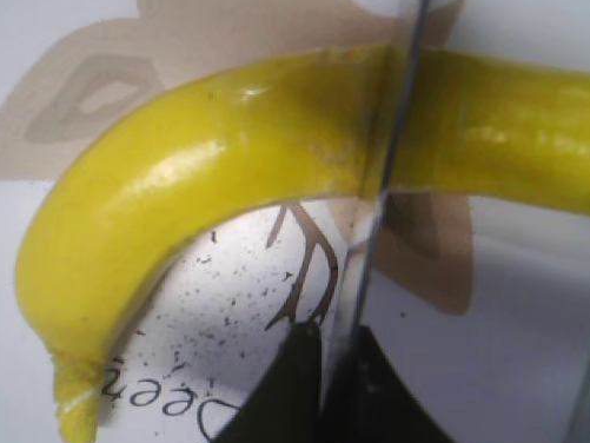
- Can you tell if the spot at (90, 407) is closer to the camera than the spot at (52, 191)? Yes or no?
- no
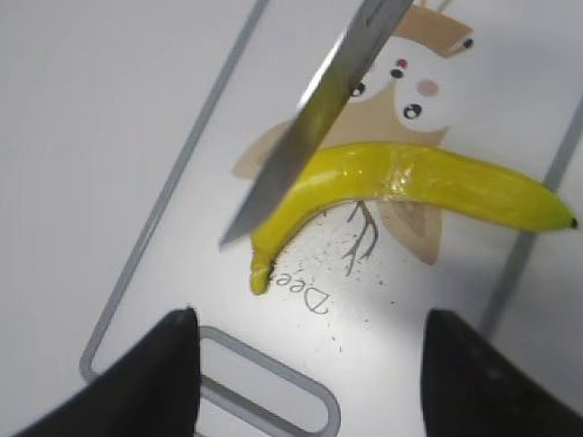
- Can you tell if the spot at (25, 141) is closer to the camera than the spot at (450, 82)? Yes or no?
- no
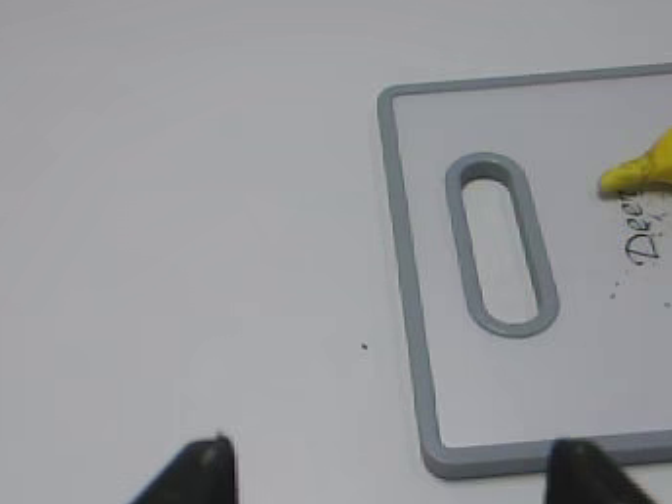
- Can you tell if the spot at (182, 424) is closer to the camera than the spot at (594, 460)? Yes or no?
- no
